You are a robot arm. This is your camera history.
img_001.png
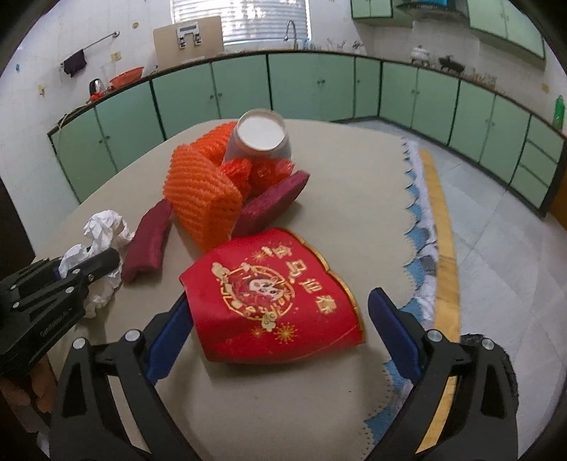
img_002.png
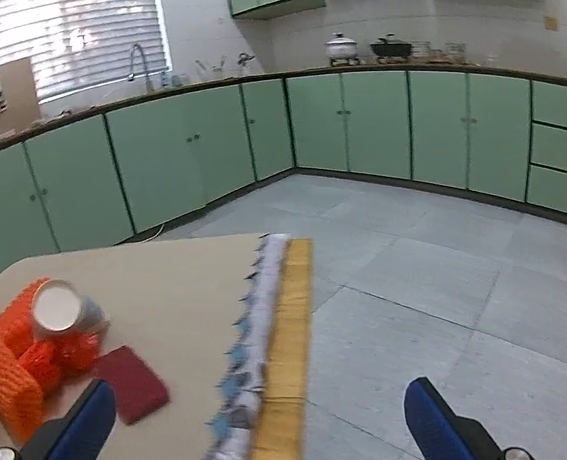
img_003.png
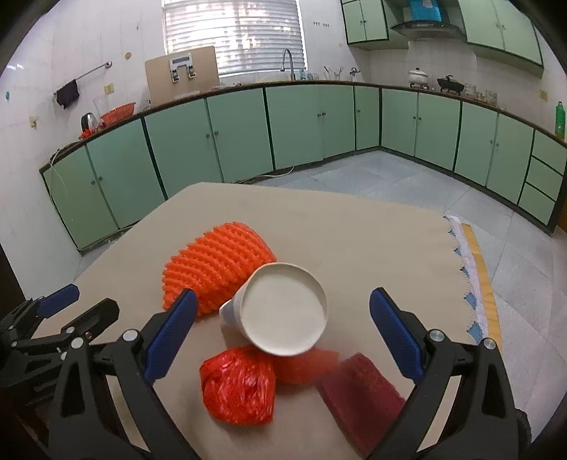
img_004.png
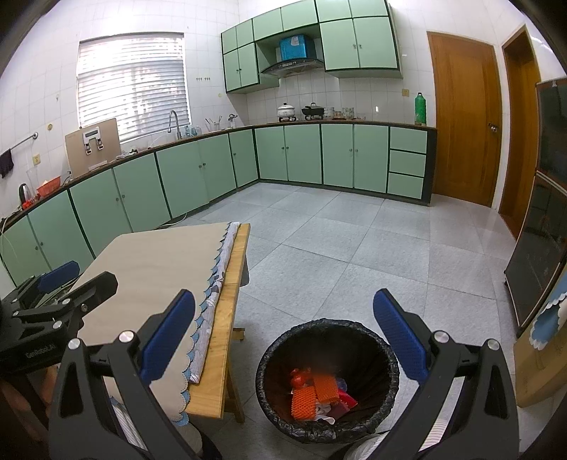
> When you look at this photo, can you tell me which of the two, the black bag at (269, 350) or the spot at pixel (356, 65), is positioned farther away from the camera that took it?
the spot at pixel (356, 65)
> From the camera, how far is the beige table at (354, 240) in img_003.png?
~24.7 cm
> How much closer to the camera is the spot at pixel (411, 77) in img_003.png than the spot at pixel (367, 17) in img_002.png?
82.0 cm
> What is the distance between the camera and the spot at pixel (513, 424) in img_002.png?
~63.3 cm
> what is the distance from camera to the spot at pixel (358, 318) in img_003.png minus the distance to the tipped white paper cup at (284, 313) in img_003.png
~5.5 cm
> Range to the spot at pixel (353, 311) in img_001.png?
~10.7 cm
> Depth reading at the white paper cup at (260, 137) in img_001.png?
~19.0 cm
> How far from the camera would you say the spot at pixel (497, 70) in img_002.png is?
~151.1 cm
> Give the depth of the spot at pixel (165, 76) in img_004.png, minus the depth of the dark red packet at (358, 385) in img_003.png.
164.3 cm
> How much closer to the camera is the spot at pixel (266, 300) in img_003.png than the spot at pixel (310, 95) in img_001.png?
148.7 cm
